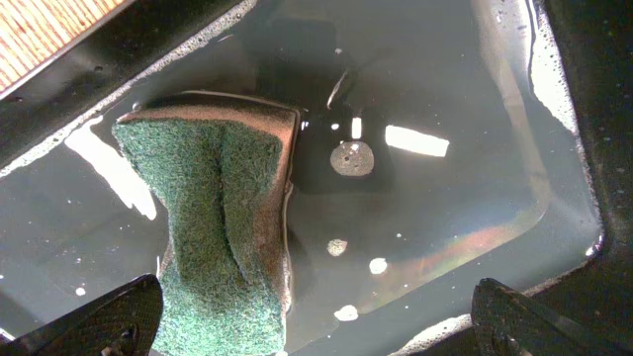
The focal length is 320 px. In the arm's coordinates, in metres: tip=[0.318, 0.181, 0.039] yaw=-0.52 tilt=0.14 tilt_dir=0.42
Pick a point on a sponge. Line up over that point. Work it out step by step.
Sponge: pixel (223, 218)
Going straight down, the gripper lands at: (307, 226)
Offset right in the image ~ -0.028 m
Offset up in the image ~ 0.017 m
Image right, in the arm's axes = (cos(yaw), sin(yaw)) = (cos(-0.52), sin(-0.52)) = (0.868, -0.497)
Image up, in the arm's axes = (-sin(yaw), cos(yaw)) = (0.497, 0.868)
Move = offset right * image right + offset up * image up = -0.028 * (0.868, -0.497) + 0.017 * (0.497, 0.868) = (-0.016, 0.029) m
Goal = tip + move = (0.318, 0.181) + (-0.016, 0.029) = (0.302, 0.210) m
Length of the move = sqrt((-0.016)**2 + 0.029**2) = 0.033 m
Lined up to begin with (within 0.02 m)? 0.033 >= 0.02, so no
